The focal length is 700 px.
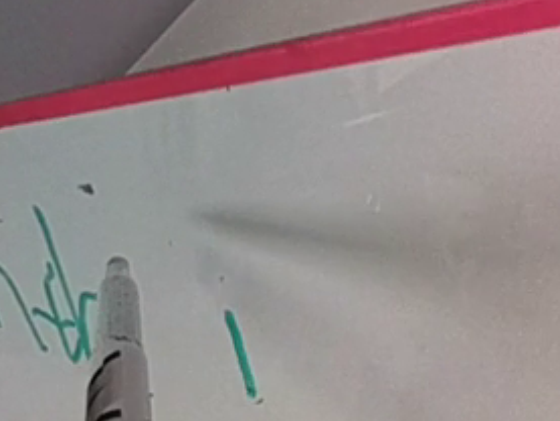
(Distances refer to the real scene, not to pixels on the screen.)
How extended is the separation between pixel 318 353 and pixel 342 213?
38 millimetres

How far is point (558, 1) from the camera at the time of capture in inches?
3.84

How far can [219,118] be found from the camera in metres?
0.138

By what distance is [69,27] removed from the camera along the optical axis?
2.144 feet

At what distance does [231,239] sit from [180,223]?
1.3cm

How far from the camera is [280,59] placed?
0.125 metres

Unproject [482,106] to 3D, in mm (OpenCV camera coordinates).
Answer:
(34, -16, 112)

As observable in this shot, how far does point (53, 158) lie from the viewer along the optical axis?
16.7 cm

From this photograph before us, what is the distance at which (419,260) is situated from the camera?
13.3 centimetres

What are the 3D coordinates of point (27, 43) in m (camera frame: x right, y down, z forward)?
(-0.245, -0.161, 0.632)

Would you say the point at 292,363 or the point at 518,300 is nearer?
the point at 518,300

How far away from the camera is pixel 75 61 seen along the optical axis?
672 millimetres

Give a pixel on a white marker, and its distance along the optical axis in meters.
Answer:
(114, 395), 0.101 meters

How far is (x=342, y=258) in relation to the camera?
0.141 metres

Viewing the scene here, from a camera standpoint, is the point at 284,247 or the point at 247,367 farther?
the point at 247,367

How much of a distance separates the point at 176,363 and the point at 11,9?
1.757 feet

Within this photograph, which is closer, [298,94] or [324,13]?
[298,94]

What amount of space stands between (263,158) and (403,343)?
49mm
